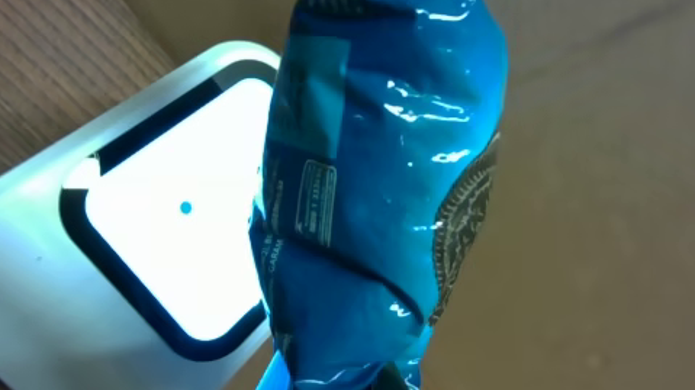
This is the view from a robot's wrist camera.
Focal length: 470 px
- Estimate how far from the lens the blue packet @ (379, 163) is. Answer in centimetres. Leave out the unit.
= 7.3
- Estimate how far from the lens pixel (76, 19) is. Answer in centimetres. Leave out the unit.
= 20.2
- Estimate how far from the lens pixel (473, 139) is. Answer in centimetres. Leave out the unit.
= 7.8
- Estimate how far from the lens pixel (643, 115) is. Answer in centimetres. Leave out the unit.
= 19.5
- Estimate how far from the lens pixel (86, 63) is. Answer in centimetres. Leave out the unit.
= 20.0
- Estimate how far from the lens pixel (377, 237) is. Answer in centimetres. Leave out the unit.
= 7.4
